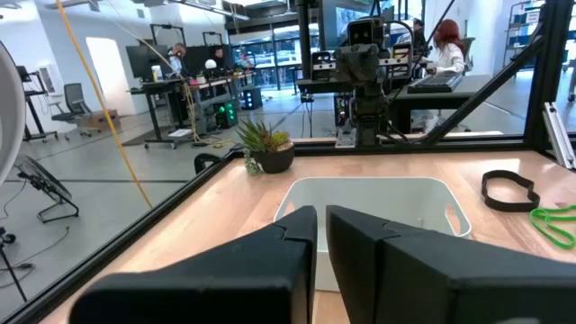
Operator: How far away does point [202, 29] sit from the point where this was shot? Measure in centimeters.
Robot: About 486.9 centimeters.
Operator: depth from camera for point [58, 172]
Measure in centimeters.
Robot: About 379.0 centimeters.
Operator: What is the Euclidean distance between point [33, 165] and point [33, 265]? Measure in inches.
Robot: About 41.1 inches.
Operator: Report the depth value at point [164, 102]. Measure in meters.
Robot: About 4.621 meters.
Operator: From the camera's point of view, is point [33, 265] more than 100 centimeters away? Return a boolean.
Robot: True
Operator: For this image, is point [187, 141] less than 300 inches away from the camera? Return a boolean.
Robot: True
